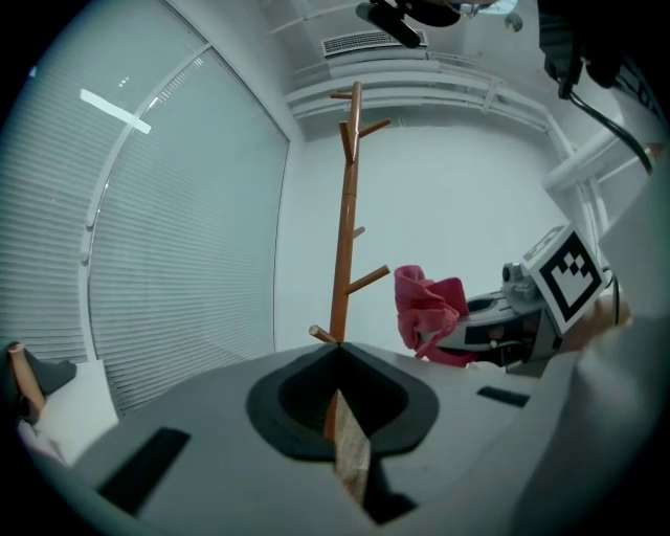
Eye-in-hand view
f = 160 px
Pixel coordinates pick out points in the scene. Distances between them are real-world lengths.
From point 318,221 to point 391,142 it is 903 mm.
Measured from the camera, point 391,142 is 1071 mm away.
Point 417,172 lies at a distance from point 375,226 of about 550 mm.
Point 318,221 is at a depth of 1208 mm.
The estimated depth of point 375,226 from the camera is 1093 mm.
The actual distance between point 461,275 and point 391,134 is close to 1260 mm.
